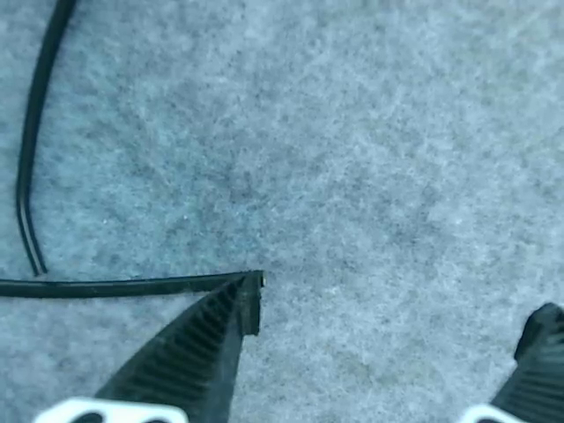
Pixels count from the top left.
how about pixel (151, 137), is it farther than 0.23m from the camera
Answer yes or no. no
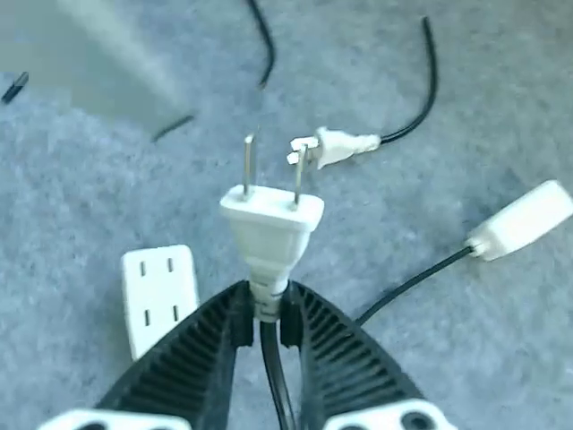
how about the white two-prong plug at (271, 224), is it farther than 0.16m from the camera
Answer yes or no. no
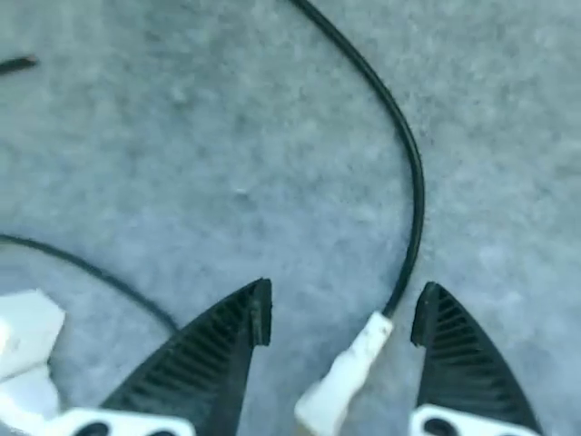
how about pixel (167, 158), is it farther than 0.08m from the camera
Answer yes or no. yes
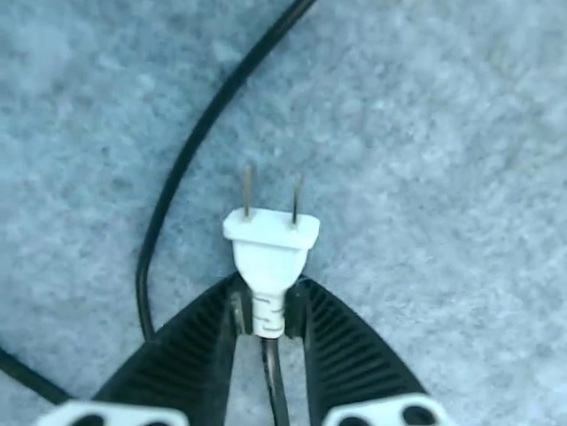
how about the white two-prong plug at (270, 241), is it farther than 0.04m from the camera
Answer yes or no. yes
